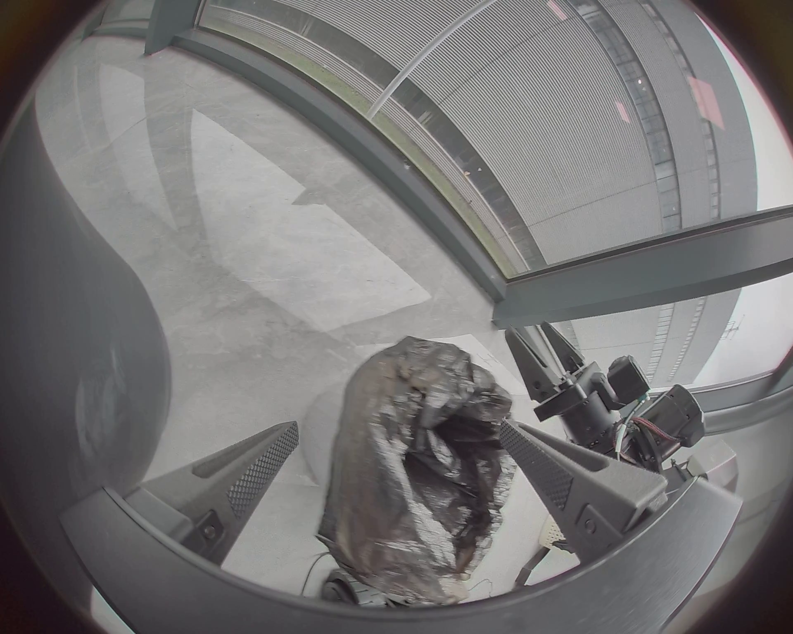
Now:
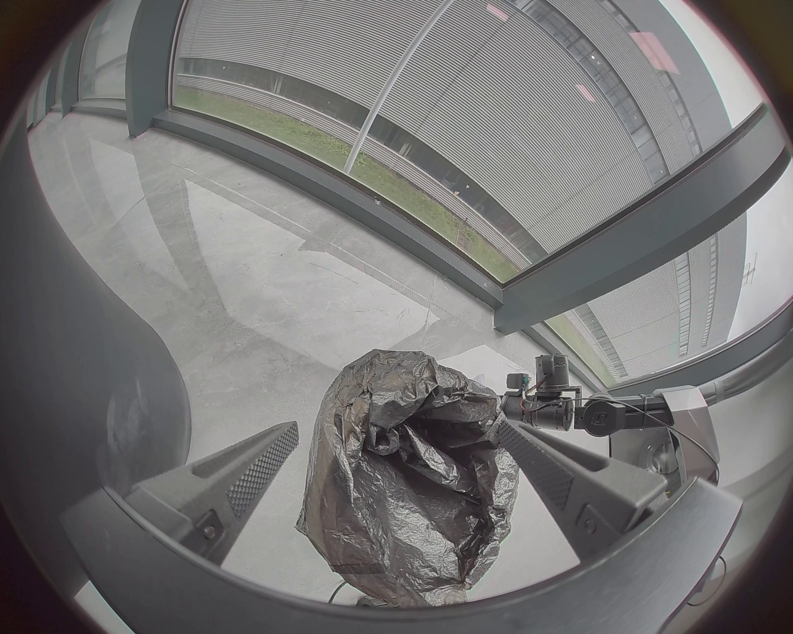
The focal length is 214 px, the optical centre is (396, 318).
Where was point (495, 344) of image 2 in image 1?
[487, 336]
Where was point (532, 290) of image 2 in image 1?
[536, 292]
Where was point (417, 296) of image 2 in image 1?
[428, 275]
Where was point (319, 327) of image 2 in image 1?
[326, 292]
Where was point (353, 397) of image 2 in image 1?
[401, 395]
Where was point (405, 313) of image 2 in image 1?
[414, 290]
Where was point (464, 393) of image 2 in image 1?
[491, 395]
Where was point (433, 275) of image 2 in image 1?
[445, 256]
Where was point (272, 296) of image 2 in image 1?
[279, 248]
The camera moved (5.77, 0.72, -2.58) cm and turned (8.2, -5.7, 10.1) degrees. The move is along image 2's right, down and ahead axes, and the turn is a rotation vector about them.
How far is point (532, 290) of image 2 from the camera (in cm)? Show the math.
Same point in image 1: (536, 292)
Lens distortion: too large to triangulate
Depth ~ 53.4 cm
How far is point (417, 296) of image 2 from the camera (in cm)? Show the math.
Same point in image 1: (428, 275)
Lens distortion: small
Without the rotation = (428, 275) rotated by (-8.2, 5.7, -10.1) degrees = (444, 299)
Shift in x = 444 - 417 = 27 px
Pixels from centre = 444 - 396 = 48 px
Depth = (focal length * move right - pixels from centre * move ahead) / shift = (214 * 5.77 - 48 * (-2.58)) / 27 = (1234.78 - (-123.84)) / 27 = 1358.62 / 27 = 50.3 cm
